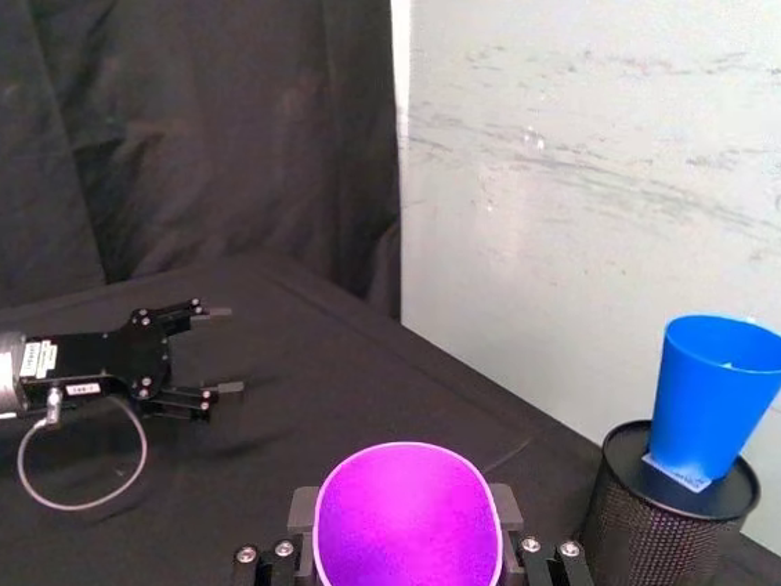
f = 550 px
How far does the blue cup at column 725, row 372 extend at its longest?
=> 9.2 cm
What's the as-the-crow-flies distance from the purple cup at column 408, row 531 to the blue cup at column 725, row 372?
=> 19.9 cm
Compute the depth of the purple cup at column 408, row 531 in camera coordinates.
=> 16.8 cm
